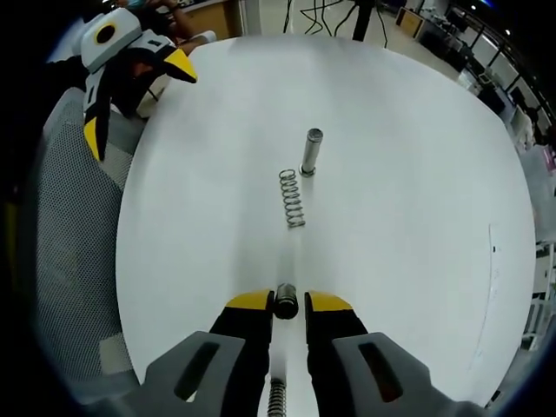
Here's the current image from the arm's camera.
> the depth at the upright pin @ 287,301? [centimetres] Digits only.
10.7
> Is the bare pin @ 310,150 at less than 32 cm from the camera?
yes
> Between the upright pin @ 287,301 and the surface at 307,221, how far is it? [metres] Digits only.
0.080
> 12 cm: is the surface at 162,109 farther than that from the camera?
yes
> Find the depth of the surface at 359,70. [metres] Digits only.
0.231
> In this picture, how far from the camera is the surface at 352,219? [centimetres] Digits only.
16.9
